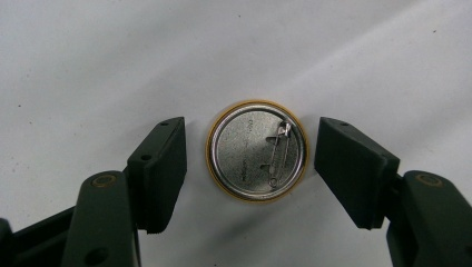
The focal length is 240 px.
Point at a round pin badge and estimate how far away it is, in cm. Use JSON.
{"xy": [256, 141], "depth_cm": 10.5}
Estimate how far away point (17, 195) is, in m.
0.107
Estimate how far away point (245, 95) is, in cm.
10.7
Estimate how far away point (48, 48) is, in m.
0.106
